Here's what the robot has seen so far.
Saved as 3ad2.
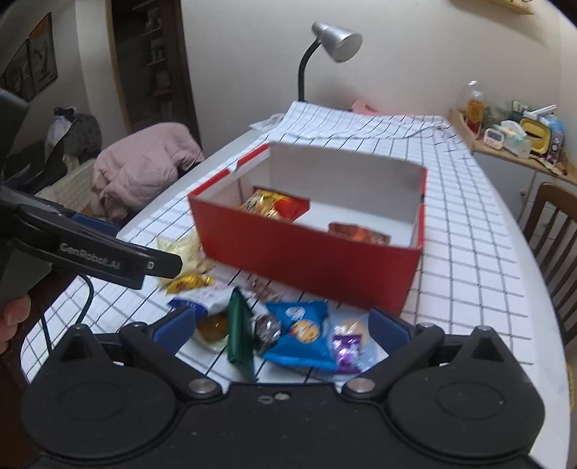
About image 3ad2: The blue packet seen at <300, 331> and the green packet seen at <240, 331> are 2.2 inches apart.
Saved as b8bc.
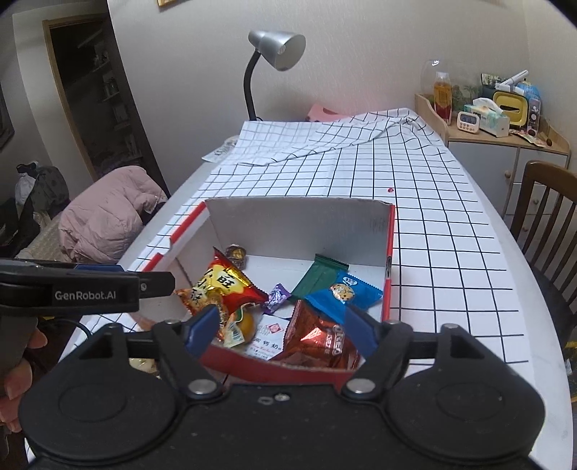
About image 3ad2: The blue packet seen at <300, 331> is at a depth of 9.7 inches.
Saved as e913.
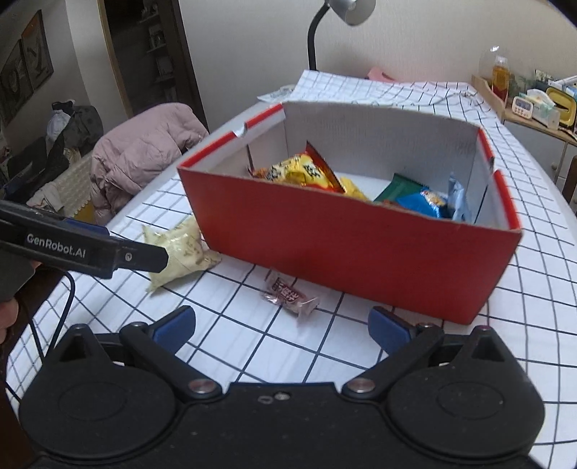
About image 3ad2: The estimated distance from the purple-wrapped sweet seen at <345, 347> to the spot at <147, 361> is 8.5 inches.
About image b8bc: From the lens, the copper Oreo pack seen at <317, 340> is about 9.9 inches away.
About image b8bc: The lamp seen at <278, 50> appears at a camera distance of 24.5 inches.
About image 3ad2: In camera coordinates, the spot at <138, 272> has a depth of 5.6 inches.
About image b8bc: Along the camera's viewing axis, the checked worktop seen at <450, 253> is 14.2 inches out.
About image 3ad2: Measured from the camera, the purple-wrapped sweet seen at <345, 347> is 9.7 inches away.
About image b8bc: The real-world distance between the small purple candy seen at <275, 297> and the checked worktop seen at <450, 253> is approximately 11.0 inches.
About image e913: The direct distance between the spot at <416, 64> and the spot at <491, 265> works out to 41.0 inches.
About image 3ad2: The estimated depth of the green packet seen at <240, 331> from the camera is 9.2 inches.
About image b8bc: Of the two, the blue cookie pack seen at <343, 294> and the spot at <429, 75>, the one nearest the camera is the blue cookie pack seen at <343, 294>.
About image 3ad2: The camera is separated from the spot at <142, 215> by 20.1 inches.
